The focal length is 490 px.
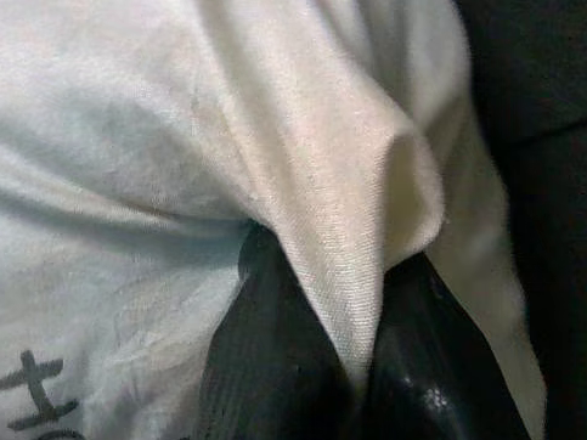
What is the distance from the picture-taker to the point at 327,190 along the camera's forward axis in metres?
0.07

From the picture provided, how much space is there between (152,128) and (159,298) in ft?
0.12

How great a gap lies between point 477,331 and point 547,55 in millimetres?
181

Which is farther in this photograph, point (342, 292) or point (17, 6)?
point (17, 6)

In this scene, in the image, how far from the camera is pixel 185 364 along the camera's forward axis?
100mm

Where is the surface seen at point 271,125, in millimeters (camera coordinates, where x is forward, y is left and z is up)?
(76, 3, 15)

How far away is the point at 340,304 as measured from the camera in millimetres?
66

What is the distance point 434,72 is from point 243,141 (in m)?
0.07

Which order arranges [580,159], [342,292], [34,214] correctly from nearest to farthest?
[342,292] → [34,214] → [580,159]

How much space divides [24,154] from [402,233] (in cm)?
6.9

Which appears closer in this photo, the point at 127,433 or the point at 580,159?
the point at 127,433

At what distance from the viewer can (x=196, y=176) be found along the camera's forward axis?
3.30 inches

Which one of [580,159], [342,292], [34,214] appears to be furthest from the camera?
[580,159]

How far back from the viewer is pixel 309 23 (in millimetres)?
85

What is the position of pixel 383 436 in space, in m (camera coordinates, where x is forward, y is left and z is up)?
(0.065, -0.012, -0.028)

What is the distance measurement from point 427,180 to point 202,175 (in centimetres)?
3.7

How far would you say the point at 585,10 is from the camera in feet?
0.62

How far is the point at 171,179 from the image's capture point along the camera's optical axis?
86mm

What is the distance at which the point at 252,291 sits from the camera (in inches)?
2.67

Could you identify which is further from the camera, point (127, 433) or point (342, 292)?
point (127, 433)

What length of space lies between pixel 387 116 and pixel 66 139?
56 mm

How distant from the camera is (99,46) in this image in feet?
0.28

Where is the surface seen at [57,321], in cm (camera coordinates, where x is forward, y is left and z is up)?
(10.2, 4.8, -2.1)
